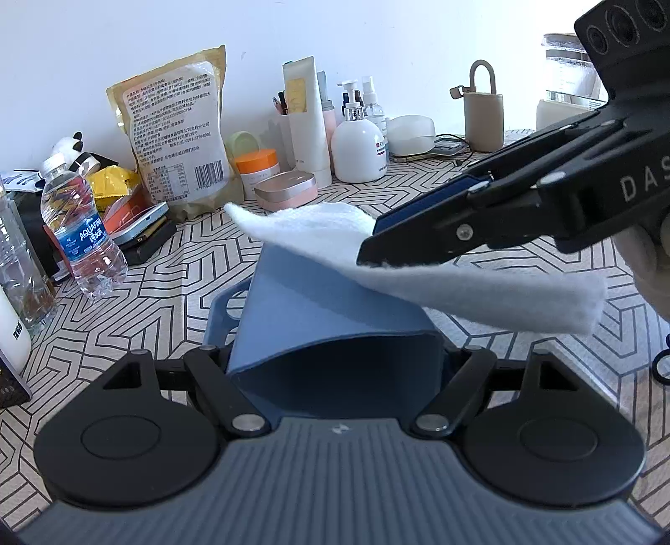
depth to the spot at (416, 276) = 10.0 cm
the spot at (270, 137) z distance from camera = 48.0 cm
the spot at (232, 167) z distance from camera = 39.0 cm
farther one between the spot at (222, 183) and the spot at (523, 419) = the spot at (222, 183)
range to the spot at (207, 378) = 7.8 cm
